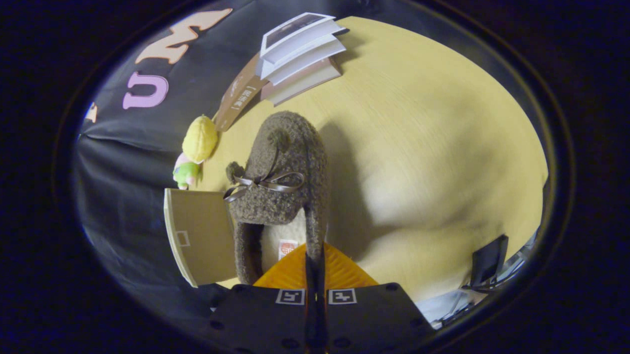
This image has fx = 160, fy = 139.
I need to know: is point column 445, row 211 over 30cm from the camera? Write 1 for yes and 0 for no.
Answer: 0
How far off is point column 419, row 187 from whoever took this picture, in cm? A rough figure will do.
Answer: 16cm
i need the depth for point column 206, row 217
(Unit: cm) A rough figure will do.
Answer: 33cm
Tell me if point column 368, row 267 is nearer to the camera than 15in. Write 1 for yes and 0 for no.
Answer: 1
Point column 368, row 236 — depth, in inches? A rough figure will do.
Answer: 7in
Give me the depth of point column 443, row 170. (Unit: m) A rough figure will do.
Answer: 0.15m
